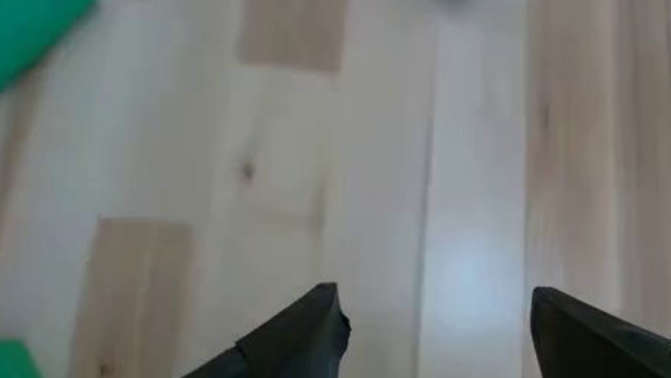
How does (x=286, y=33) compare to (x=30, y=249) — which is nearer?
(x=30, y=249)

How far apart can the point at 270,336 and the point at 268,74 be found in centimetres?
16.5

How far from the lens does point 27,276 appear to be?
200 mm

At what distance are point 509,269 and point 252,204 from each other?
112 millimetres

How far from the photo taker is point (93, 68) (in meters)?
0.225

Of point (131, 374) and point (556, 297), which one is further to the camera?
point (131, 374)

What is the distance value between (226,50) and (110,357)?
0.136 m

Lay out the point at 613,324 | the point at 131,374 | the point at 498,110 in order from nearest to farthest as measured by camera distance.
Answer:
the point at 613,324, the point at 131,374, the point at 498,110

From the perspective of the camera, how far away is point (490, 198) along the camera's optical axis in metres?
0.209

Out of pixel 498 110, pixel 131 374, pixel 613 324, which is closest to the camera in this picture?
pixel 613 324

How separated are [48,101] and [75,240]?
61 mm

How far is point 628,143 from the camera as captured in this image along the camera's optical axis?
0.217 metres

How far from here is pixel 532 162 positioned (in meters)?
0.214

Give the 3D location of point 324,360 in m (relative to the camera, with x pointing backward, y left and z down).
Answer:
(-0.088, 0.002, 0.031)

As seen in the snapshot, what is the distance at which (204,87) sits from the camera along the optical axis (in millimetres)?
223

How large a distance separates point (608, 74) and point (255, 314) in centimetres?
19.7

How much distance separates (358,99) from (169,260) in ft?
0.342

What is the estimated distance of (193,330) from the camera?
19.4 centimetres

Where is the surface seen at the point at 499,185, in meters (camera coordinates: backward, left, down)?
(-0.211, -0.073, -0.002)

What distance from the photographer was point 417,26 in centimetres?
23.3

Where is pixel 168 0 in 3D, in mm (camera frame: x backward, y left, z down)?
(-234, 74, -84)

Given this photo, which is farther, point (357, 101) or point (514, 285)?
point (357, 101)

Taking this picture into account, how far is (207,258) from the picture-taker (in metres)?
0.202
